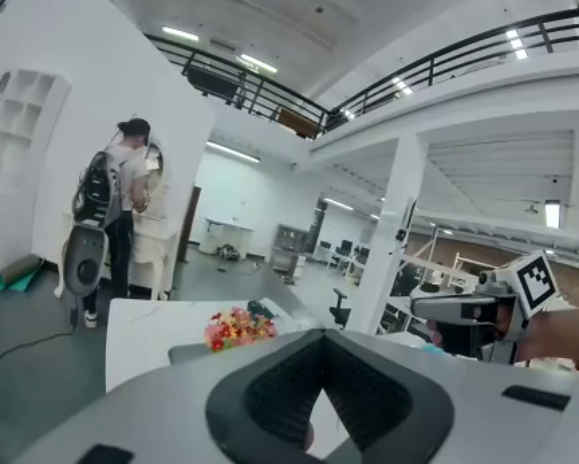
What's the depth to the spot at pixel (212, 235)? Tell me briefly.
About 4.26 m.
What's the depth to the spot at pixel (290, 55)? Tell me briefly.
4.63 m, roughly.
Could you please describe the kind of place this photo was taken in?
A large indoor workspace with an upper balcony
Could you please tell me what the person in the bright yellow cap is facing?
The person's cap is actually black, and they are facing a white vanity-like piece of furniture with a mirror.
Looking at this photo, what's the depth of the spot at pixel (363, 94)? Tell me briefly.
Roughly 3.06 m.
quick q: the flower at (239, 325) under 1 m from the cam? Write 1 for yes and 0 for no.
1
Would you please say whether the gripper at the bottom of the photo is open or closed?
It looks closed, with its tips together
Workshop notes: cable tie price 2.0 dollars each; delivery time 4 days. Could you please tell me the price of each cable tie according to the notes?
Each cable tie costs 2.0 dollars.
